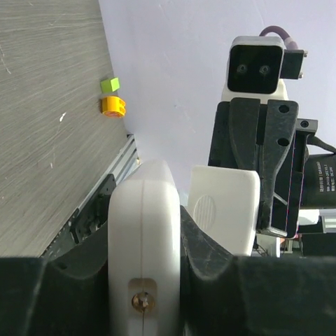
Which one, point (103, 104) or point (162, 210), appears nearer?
point (162, 210)

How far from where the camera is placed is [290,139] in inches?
8.31

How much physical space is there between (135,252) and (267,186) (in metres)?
0.12

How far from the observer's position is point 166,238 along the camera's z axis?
0.07 meters

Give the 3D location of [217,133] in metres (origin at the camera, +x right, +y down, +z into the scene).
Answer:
(0.040, -0.027, 0.246)

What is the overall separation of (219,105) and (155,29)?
527 mm

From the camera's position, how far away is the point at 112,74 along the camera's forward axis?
73.2 centimetres

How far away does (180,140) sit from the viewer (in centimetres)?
82.0

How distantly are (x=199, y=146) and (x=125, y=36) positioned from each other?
0.33 m

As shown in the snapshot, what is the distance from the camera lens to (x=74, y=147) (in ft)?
1.72

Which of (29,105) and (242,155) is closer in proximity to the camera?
(242,155)

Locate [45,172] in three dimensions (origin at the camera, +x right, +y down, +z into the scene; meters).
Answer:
(-0.181, 0.007, 0.435)

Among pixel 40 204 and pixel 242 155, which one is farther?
pixel 40 204

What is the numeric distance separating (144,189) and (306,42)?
2.423 ft

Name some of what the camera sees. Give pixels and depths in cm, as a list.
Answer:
- remote [145, 231]: 6.8 cm

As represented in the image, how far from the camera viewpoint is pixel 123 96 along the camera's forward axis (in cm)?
78.0

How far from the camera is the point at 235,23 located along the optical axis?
676 millimetres

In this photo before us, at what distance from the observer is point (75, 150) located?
526 mm
